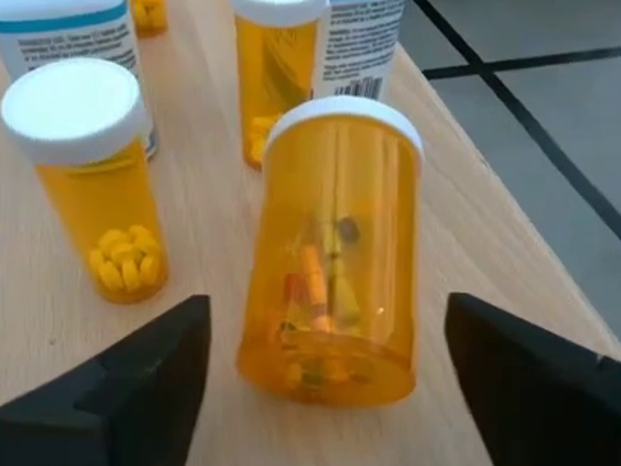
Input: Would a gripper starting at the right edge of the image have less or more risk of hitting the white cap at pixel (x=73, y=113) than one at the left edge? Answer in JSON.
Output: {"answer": "less"}
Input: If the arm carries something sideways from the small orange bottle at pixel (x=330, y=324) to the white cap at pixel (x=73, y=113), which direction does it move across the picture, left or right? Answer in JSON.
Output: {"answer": "left"}
